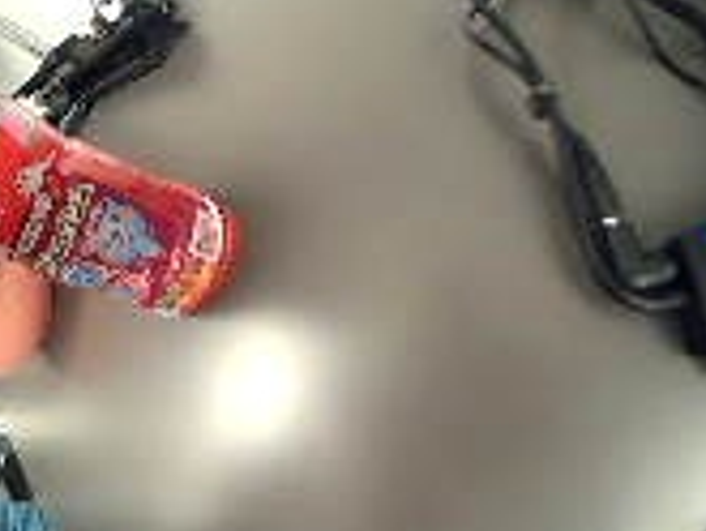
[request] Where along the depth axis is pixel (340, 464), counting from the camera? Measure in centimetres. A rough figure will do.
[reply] 10 cm.
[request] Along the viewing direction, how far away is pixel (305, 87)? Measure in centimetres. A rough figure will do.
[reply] 16 cm.
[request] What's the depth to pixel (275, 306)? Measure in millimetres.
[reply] 129 mm.
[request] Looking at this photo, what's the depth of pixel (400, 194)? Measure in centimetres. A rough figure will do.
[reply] 12 cm.
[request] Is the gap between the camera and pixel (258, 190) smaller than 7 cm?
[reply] No.
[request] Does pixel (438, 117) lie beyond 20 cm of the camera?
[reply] No.
